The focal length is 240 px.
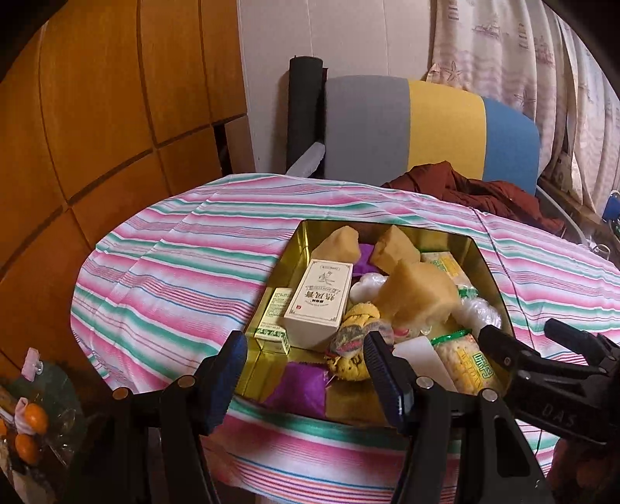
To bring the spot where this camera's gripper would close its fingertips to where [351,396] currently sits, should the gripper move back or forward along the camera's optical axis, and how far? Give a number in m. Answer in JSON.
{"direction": "forward", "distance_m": 0.069}

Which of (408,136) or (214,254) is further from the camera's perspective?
(408,136)

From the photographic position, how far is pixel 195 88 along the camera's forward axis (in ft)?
2.232

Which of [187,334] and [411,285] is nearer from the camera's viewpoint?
[411,285]

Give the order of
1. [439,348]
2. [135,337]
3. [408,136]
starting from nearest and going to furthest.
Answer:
1. [439,348]
2. [135,337]
3. [408,136]

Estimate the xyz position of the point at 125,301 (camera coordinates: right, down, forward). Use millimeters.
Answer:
(-287, 49, 301)

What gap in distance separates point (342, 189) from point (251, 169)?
0.984 metres

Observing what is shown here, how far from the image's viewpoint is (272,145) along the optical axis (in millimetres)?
1275

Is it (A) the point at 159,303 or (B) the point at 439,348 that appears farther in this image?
(A) the point at 159,303

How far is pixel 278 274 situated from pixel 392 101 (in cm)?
95.8

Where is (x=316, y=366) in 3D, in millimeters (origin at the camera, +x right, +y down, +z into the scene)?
(11, 85, 201)

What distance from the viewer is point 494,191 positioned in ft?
1.698

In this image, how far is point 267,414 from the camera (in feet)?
0.629

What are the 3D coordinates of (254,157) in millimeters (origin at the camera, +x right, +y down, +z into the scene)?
(-311, -706, 1350)

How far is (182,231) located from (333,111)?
32.76 inches

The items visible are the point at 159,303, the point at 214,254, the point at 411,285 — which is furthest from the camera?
the point at 214,254

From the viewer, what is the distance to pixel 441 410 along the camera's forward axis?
0.187 ft

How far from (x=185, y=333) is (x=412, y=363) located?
259 millimetres

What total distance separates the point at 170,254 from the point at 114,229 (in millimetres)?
278

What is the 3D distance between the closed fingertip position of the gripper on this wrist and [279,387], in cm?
8.2

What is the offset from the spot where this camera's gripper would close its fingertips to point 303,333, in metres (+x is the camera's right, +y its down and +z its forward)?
(-0.001, 0.024, 0.087)

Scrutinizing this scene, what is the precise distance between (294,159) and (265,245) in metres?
0.872

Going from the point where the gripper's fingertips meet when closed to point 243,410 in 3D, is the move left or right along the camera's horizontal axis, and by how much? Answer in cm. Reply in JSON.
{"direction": "left", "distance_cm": 5.8}

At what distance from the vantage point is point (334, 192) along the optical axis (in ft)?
1.603

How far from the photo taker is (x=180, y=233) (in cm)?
44.5

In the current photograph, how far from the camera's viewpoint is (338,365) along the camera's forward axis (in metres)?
0.180

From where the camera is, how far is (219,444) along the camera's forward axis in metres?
0.170
